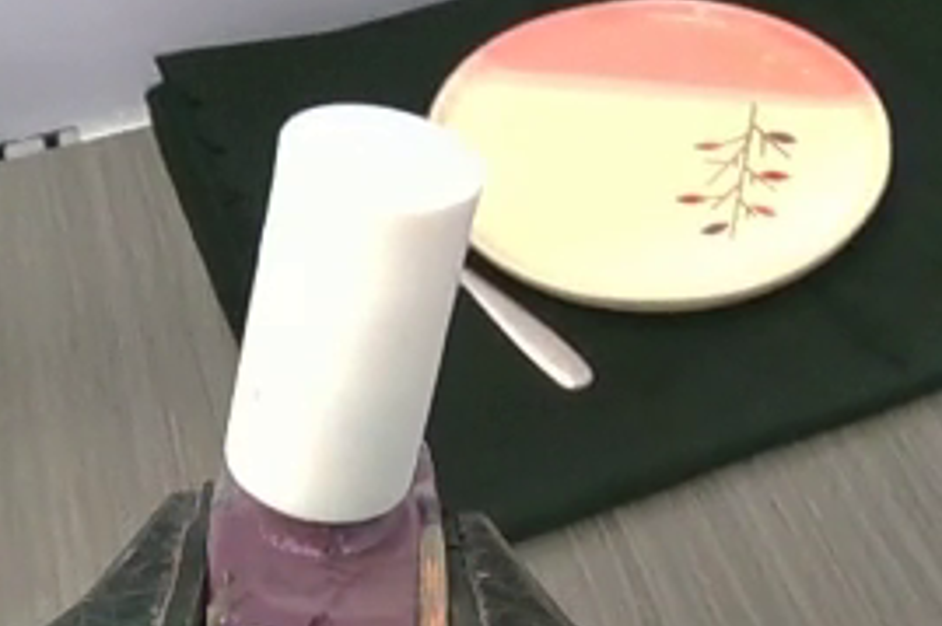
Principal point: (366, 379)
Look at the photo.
Relative to the camera, where is the small dark purple bottle? Axes are x right, y down, z forward; units are mm.
=> (-3, 13, 113)
